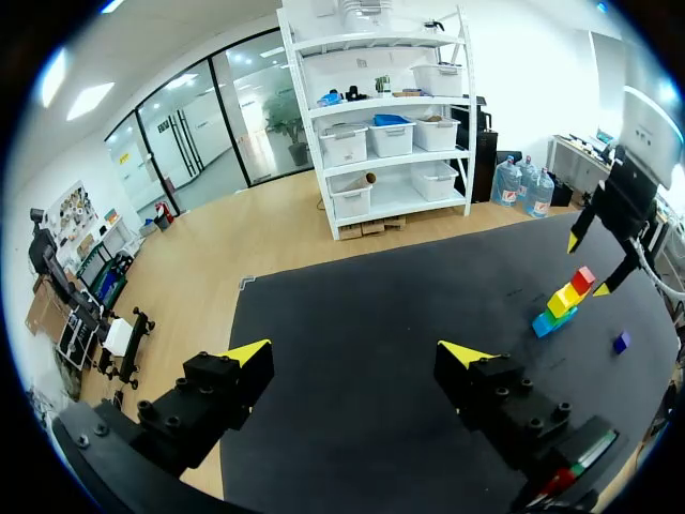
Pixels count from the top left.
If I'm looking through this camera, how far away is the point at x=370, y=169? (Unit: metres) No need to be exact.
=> I'd say 1.9 metres.
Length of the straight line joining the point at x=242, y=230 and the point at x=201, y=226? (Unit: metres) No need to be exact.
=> ~0.9 metres
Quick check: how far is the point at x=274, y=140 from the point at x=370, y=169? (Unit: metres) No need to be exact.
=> Close to 1.7 metres.
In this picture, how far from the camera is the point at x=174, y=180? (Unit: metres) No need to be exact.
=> The point at x=174, y=180 sits about 2.6 metres away.
